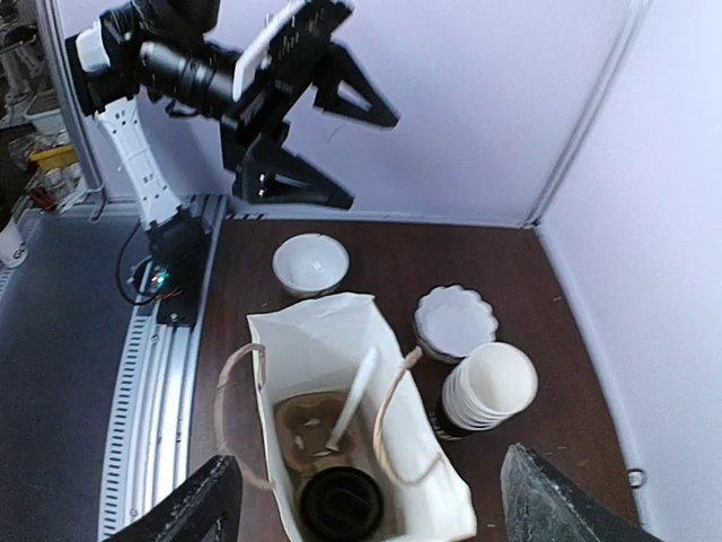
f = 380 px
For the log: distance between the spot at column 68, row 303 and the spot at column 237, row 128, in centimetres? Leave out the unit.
57.2
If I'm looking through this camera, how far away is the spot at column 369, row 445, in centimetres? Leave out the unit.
49.4
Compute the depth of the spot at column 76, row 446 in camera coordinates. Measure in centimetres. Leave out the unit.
40.3
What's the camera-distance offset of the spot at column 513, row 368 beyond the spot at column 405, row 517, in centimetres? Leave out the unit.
6.4
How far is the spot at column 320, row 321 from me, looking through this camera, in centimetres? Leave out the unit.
32.9
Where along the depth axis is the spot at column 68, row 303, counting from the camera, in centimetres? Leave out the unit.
54.2
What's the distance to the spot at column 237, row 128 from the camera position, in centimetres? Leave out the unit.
22.7
